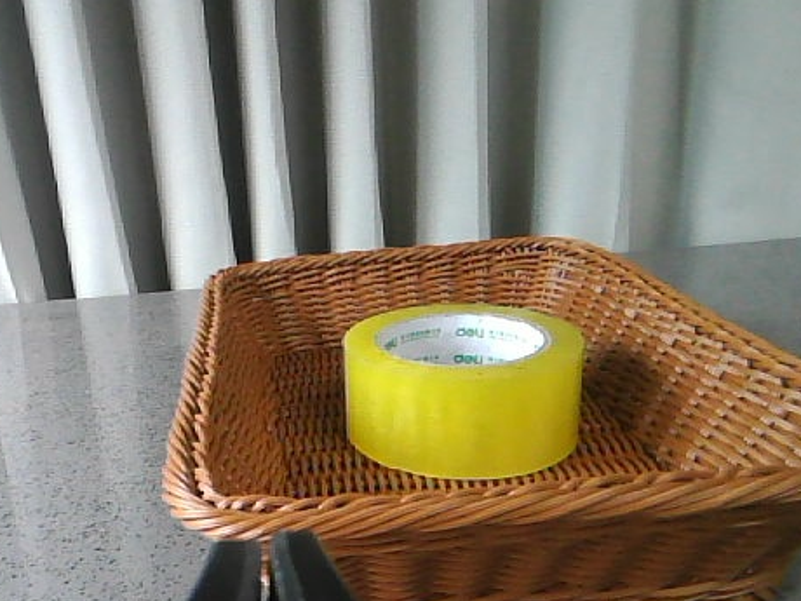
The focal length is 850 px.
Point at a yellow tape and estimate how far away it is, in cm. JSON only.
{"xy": [460, 389], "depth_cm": 36.2}
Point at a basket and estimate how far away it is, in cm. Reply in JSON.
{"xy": [700, 474], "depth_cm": 26.5}
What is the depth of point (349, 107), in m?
0.728
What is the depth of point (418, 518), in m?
0.258
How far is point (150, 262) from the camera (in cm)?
79.7
